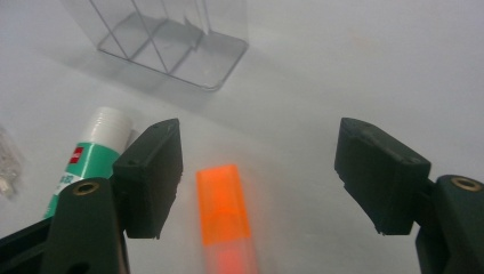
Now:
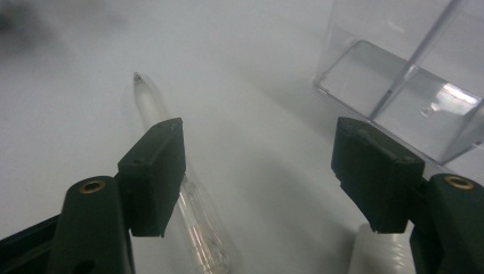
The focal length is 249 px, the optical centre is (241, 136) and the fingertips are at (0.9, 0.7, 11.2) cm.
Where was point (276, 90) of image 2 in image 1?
[67, 58]
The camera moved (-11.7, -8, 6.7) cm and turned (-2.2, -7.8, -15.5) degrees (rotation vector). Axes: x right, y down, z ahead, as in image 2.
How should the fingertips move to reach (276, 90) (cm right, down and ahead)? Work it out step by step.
Match in image 1: (67, 58)
Lens distortion: small
With the camera's turn undone = (67, 58) rotated by (2.2, 7.8, 15.5) degrees = (137, 17)
Disparity in x = 137 - 276 = -139 px
Pixels from centre = 137 - 241 = -104 px
Depth = (focal length · move right - pixels from centre · move ahead) / disparity = (249 · (-11.7) - (-104) · 6.7) / (-139) = (-2913.3 - (-696.8)) / (-139) = -2216.5 / (-139) = 15.9 cm
Right of the camera = (x - centre x) · depth / focal length = (276 - 241) · 15.9 / 249 = 2.2 cm
Down from the camera = (y - centre y) · depth / focal length = (90 - 136) · 15.9 / 249 = -2.9 cm
Offset = (right, down, depth) - fingertips = (2.2, -2.9, 15.9) - (0.9, 0.7, 11.2) = (1.3, -3.6, 4.7) cm
Between the fingers? no
